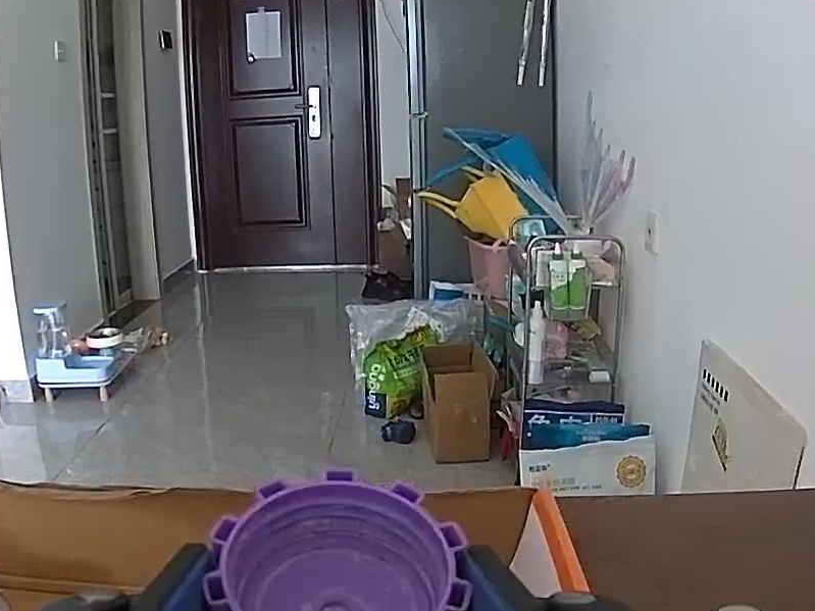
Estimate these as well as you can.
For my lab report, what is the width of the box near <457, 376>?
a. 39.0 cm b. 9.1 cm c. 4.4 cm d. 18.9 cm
d
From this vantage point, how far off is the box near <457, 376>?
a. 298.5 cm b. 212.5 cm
b
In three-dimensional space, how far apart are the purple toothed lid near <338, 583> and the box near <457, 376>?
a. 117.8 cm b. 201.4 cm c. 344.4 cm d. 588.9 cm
b
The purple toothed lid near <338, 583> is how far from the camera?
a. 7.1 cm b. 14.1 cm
b
